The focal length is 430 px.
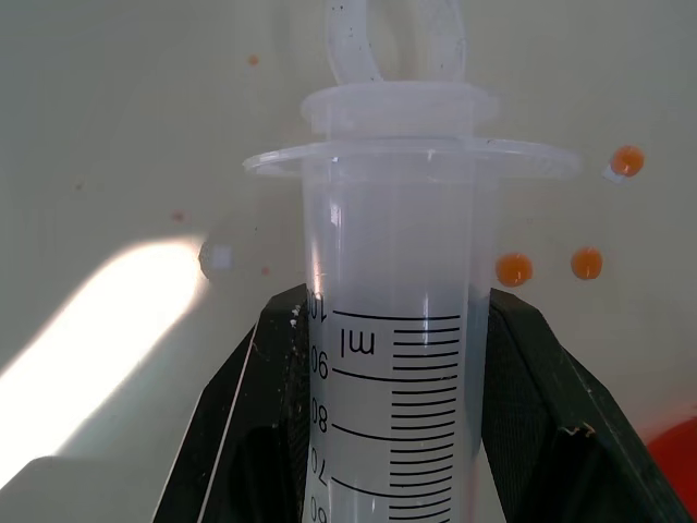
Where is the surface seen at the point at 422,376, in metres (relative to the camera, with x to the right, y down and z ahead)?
(0.013, 0.020, 0.076)

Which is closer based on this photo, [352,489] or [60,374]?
[352,489]

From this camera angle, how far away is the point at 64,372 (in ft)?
0.37

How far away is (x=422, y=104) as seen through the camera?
0.08 m

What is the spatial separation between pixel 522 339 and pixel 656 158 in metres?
0.07

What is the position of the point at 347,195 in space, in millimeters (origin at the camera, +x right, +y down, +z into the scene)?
(0, -12, 77)

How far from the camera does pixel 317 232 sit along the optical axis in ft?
0.28

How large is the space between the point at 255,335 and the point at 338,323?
0.01 meters

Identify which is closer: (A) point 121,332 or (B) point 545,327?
(B) point 545,327

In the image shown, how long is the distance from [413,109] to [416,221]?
21 millimetres

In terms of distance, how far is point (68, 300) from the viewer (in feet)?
0.36

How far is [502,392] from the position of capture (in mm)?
77

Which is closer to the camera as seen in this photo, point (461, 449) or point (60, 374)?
point (461, 449)

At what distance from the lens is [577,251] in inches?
3.99

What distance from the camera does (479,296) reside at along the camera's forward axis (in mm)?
83

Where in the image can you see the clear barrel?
[398, 349]

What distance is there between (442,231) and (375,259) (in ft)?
0.04

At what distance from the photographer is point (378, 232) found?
0.08m
